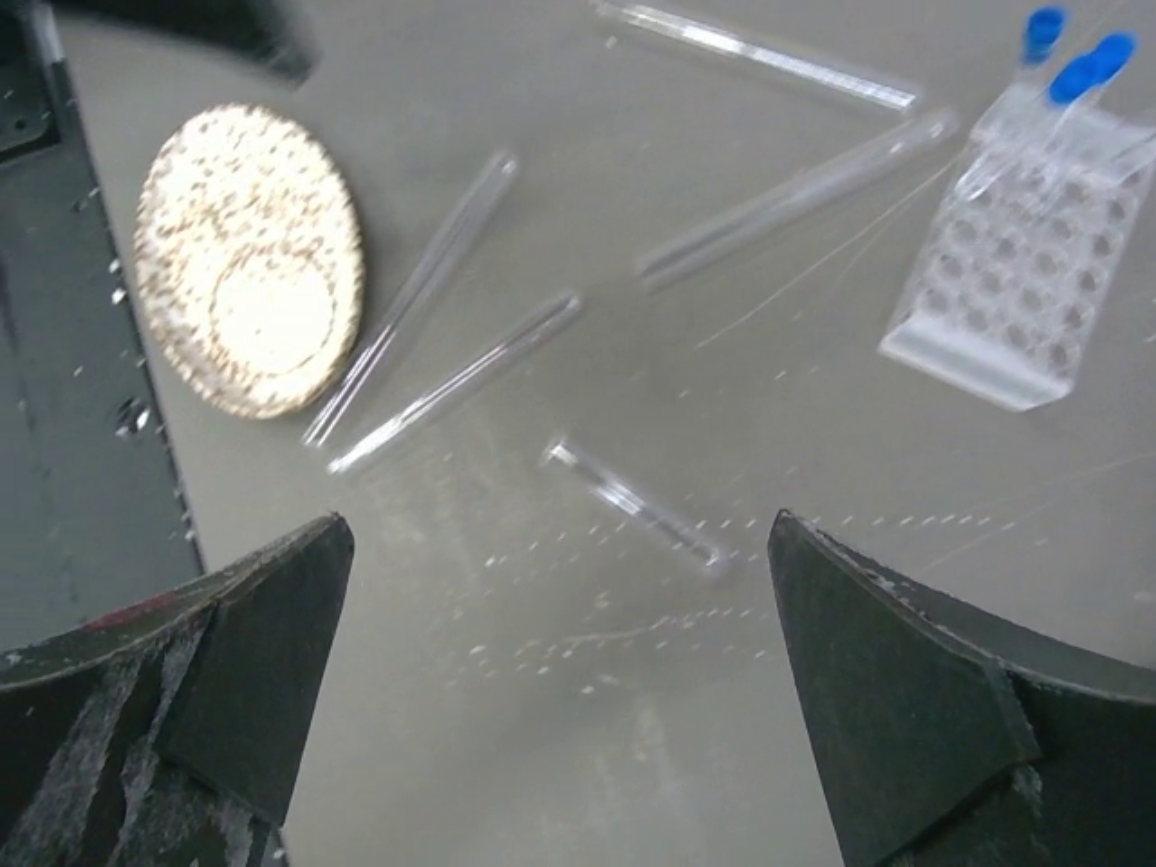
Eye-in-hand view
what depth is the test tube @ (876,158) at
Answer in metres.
0.363 m
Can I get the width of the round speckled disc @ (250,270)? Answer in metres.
0.117 m
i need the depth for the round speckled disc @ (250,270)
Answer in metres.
0.360 m
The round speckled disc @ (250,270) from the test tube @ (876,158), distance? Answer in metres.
0.328 m
